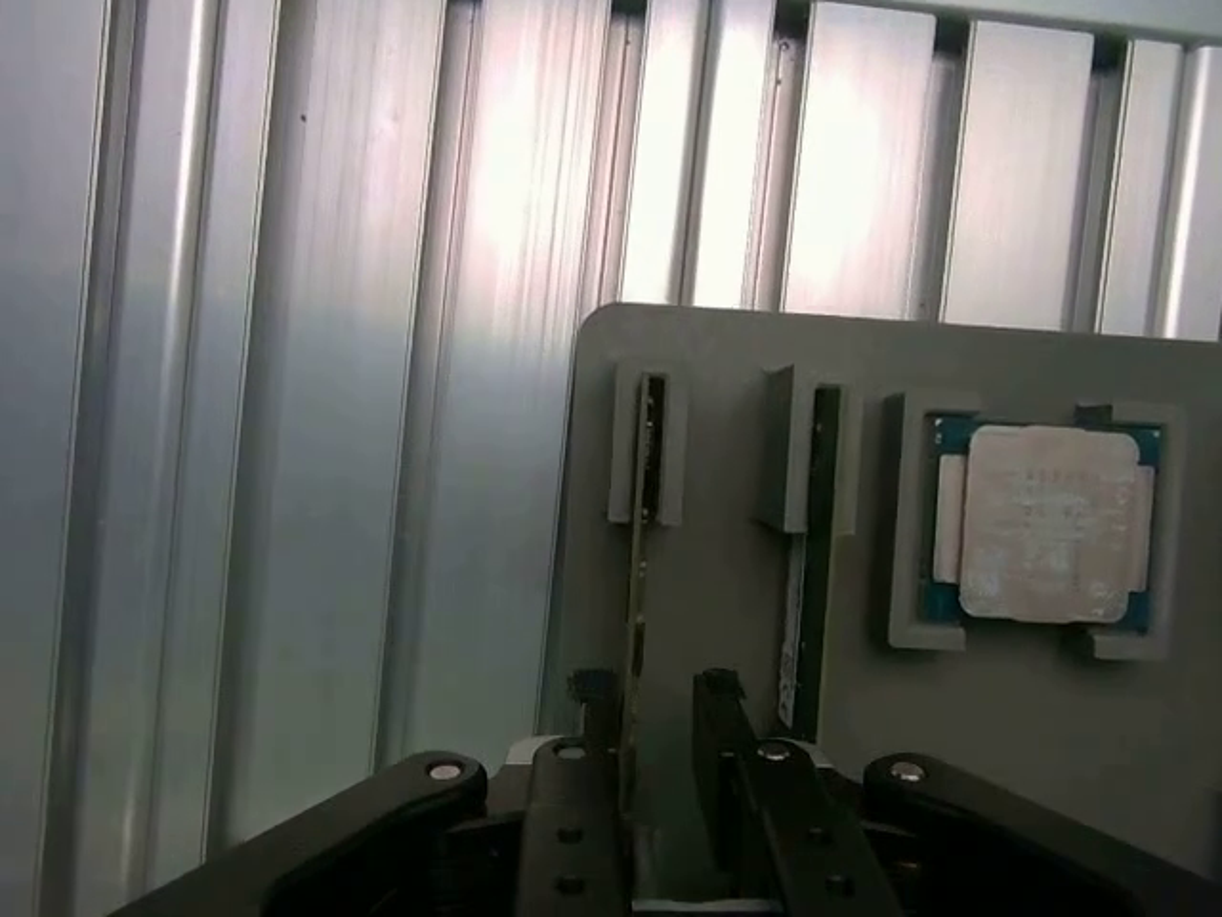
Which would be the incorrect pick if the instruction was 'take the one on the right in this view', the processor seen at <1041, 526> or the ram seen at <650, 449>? the ram
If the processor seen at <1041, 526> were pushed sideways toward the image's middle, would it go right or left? left
